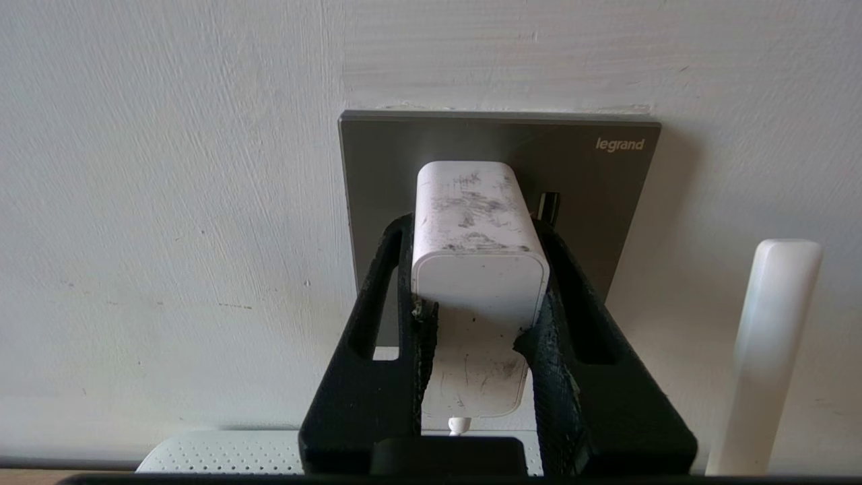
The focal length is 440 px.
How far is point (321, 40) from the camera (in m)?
0.12
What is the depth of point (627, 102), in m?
0.12
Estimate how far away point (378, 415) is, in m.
0.07
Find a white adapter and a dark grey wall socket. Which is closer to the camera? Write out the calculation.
White adapter: at (480, 271), depth ≈ 9.5 cm
Dark grey wall socket: at (579, 157), depth ≈ 12.2 cm
Depths: 9.5 < 12.2
Closer to the camera: white adapter
